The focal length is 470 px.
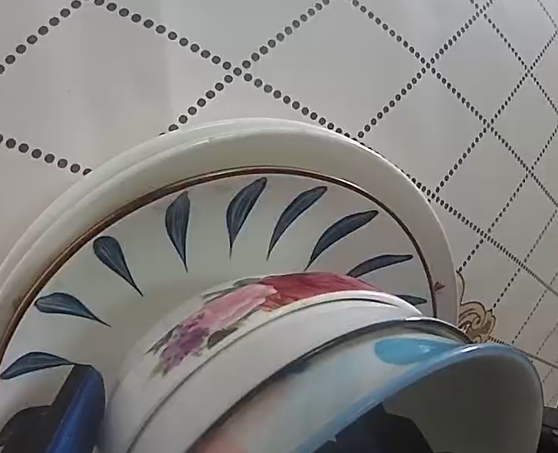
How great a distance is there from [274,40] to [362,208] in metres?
0.074

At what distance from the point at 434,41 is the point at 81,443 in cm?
22.7

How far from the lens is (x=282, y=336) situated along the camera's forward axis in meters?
0.103

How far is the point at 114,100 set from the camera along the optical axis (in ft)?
0.487

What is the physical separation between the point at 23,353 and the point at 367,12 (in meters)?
0.190

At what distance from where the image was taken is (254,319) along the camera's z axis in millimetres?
112

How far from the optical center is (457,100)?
0.234 metres

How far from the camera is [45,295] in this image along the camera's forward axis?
0.112 meters

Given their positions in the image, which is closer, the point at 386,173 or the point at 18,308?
the point at 18,308

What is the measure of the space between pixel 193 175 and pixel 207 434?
0.066 metres

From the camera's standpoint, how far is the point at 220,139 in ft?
0.412

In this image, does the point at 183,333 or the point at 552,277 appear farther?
the point at 552,277

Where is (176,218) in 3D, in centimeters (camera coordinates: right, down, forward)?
(-3.0, -0.2, 13.6)

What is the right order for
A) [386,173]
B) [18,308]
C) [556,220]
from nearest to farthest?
[18,308], [386,173], [556,220]

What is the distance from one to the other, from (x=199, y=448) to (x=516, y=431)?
86 mm

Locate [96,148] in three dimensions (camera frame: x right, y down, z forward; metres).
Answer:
(-0.061, -0.027, 0.149)

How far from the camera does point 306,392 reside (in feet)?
0.280

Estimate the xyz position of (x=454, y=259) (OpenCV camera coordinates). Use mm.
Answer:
(102, 18, 259)

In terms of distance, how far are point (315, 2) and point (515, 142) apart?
0.167 metres

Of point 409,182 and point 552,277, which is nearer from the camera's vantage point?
point 409,182

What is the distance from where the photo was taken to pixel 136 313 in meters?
0.145

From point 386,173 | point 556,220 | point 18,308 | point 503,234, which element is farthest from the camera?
point 556,220

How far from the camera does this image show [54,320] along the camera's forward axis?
12.3 cm
